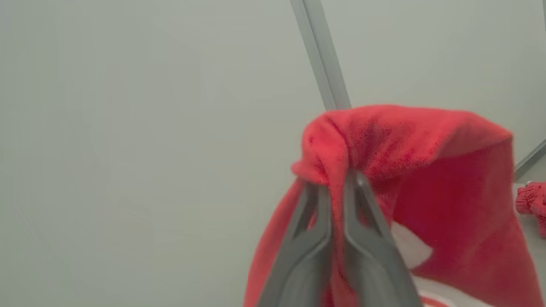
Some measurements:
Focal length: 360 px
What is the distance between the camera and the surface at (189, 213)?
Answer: Estimated at 65.2 cm.
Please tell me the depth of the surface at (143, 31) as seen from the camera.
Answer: Roughly 59.4 cm from the viewpoint.
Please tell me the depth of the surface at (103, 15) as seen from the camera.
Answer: Maybe 57.0 cm.
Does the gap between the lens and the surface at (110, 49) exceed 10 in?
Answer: yes
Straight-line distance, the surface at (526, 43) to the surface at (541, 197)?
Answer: Best guess: 95.8 cm.
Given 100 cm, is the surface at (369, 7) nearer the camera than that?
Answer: yes
